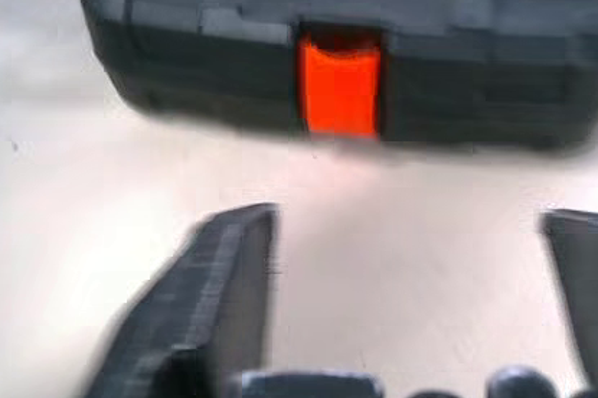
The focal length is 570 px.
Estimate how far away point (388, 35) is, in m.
0.193
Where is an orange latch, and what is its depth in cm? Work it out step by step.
Pixel: (340, 84)
Endpoints: (336, 134), (340, 32)
Apparent size = √((340 - 336)² + (134 - 32)²) = 102 px
Physical size ≈ 3.8 cm
Distance from the camera = focal length · physical size / apparent size = 570 · 3.8 / 102 = 21.2 cm
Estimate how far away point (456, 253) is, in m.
0.193
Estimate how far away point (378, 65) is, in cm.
19.9
